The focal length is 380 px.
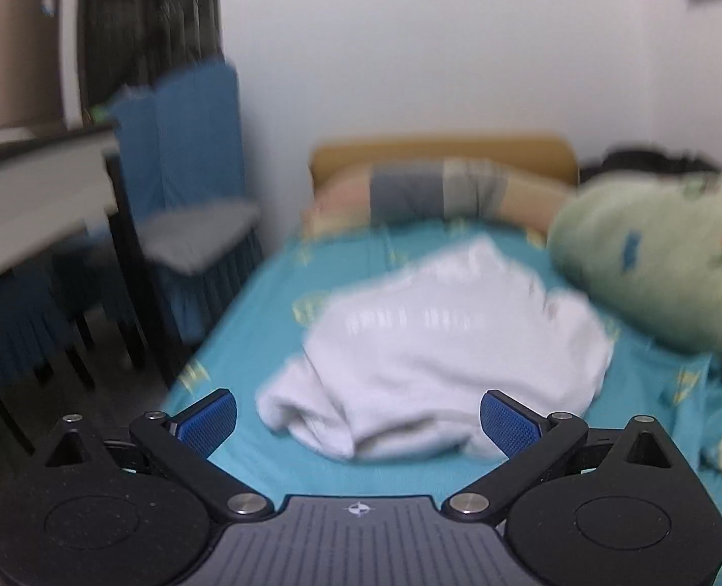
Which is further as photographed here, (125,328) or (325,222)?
(125,328)

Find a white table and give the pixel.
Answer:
[26, 202]

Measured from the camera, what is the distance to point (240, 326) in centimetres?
51.9

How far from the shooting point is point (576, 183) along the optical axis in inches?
39.53

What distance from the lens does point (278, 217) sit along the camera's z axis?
1.342 meters

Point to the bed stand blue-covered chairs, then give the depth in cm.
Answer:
(188, 192), 113.3 cm

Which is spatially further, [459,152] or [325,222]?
[459,152]

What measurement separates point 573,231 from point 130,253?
86.3cm

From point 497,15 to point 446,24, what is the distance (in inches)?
6.98

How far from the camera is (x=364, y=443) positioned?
11.62 inches

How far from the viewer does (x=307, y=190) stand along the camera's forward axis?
1.280 metres

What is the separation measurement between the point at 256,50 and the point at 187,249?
2.590ft

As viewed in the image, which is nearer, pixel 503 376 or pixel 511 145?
pixel 503 376

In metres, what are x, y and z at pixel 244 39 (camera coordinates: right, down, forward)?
(-0.407, -0.900, 1.075)

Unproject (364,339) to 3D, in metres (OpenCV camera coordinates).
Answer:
(0.003, 0.042, 0.339)

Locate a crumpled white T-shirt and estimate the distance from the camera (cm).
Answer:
[438, 350], 31.4 cm

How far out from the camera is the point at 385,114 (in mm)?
1132

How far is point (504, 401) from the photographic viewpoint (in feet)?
0.393

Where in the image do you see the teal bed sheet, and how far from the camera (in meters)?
(265,324), 0.519 meters

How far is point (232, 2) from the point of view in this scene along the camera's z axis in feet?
3.315

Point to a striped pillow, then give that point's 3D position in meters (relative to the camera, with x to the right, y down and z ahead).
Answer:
(448,197), at (0.190, -0.209, 0.798)

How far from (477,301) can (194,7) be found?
160.8cm
